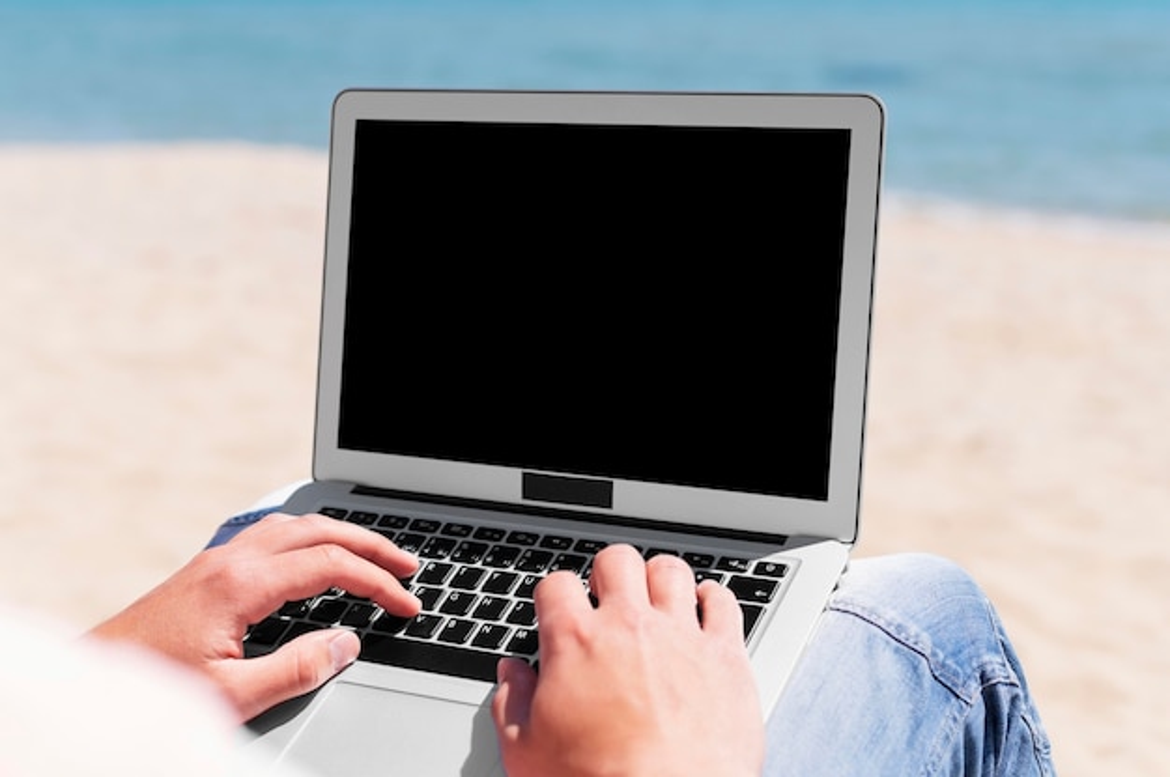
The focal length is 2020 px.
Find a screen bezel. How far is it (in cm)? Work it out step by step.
Location: (621, 113)
Endpoints: (329, 275), (868, 325)
Size in the image = √((868 − 329)² + (325 − 275)²) = 541 px
True size ≈ 31.3 cm
Distance = focal length × true size ÷ size in the image = 2020 × 31.3 ÷ 541 = 116.9 cm
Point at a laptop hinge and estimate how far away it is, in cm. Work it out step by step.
Location: (572, 516)
Endpoints: (352, 490), (785, 538)
Size in the image = √((785 − 352)² + (538 − 490)²) = 436 px
True size ≈ 25.6 cm
Distance = focal length × true size ÷ size in the image = 2020 × 25.6 ÷ 436 = 118.6 cm
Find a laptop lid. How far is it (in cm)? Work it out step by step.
Location: (600, 303)
Endpoints: (326, 286), (870, 314)
Size in the image = √((870 − 326)² + (314 − 286)²) = 545 px
True size ≈ 32.1 cm
Distance = focal length × true size ÷ size in the image = 2020 × 32.1 ÷ 545 = 119.0 cm
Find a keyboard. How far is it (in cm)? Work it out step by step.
Location: (483, 593)
Endpoints: (251, 626), (789, 566)
Size in the image = √((789 − 251)² + (626 − 566)²) = 541 px
True size ≈ 28.9 cm
Distance = focal length × true size ÷ size in the image = 2020 × 28.9 ÷ 541 = 107.9 cm
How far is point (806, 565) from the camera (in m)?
1.098
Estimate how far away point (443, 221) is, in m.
1.220
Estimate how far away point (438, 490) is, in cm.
121.8
